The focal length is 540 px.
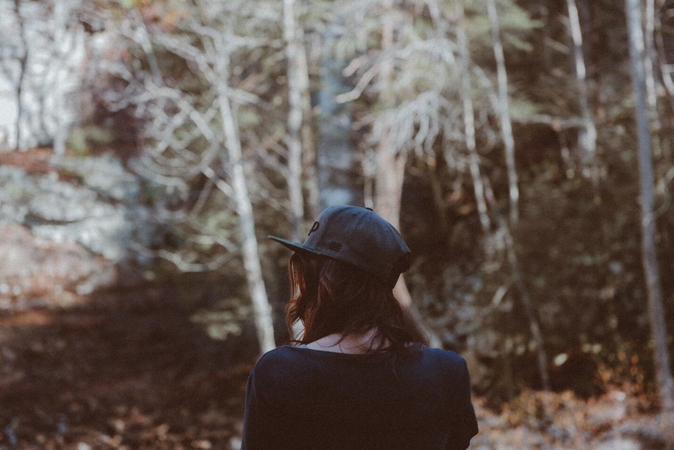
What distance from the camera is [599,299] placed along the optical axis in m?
8.18

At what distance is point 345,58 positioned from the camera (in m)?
10.7

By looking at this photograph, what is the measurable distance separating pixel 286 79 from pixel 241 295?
4132 millimetres

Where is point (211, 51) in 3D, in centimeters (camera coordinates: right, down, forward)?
(-208, -287, 892)

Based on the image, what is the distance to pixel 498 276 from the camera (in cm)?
851

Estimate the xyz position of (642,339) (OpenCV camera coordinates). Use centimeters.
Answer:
(464, 174, 817)

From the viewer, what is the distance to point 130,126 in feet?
51.4

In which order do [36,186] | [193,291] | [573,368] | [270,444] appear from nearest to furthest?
[270,444]
[573,368]
[193,291]
[36,186]

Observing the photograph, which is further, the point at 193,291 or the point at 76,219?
the point at 76,219

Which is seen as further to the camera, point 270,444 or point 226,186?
point 226,186

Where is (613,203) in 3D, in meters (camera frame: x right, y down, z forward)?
(4.17, -0.32, 8.10)

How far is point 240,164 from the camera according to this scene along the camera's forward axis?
8.25 meters

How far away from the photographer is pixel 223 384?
11.0 meters

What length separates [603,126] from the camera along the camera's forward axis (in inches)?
364

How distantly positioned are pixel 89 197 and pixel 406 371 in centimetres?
1538

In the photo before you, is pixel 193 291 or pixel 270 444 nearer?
pixel 270 444

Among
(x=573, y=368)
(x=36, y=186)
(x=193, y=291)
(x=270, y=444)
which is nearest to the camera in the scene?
(x=270, y=444)

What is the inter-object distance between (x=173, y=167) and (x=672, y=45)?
11.0 metres

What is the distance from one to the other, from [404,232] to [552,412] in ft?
15.8

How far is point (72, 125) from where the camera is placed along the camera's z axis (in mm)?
15969

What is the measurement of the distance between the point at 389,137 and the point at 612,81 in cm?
660

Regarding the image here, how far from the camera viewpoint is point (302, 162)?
9.91m

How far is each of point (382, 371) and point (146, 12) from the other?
920 centimetres
